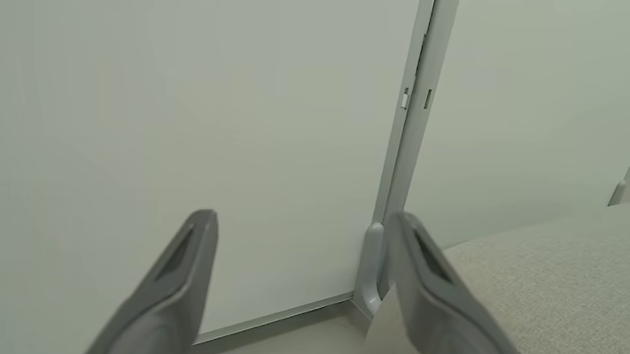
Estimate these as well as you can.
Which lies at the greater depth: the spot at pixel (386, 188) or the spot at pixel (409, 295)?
the spot at pixel (386, 188)
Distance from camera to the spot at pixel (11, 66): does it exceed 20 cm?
yes
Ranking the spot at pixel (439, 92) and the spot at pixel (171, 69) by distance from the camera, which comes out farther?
the spot at pixel (439, 92)
